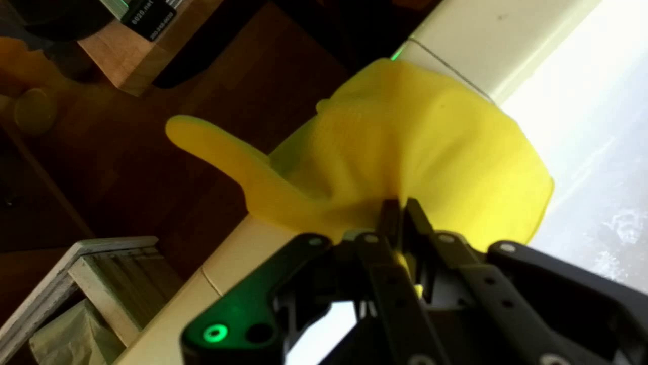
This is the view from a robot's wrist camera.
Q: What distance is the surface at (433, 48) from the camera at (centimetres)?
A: 17.1 centimetres.
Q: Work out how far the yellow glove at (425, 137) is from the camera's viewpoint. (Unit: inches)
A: 6.4 inches.
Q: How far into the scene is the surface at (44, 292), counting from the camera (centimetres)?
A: 34.6 centimetres.
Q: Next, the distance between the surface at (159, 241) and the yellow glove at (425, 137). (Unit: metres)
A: 1.198 metres.
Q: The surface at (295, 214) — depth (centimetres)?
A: 17.2 centimetres.
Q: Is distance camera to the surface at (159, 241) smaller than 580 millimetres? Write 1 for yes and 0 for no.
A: 0
